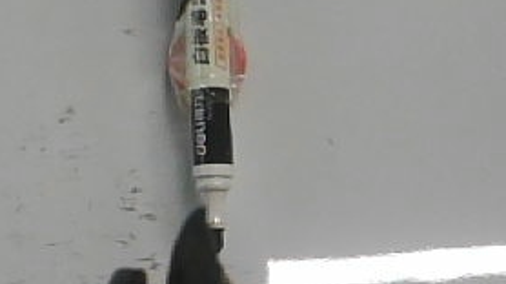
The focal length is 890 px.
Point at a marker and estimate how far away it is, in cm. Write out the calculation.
Location: (204, 62)
Edge pixels: (170, 63), (244, 63)
Span in the image = 244 - 170 = 74 px
Actual span ≈ 2.8 cm
Depth = focal length · actual span / span in the image = 890 · 2.8 / 74 = 33.7 cm
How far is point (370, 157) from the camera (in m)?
0.339
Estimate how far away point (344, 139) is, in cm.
34.1
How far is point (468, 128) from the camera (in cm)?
34.1
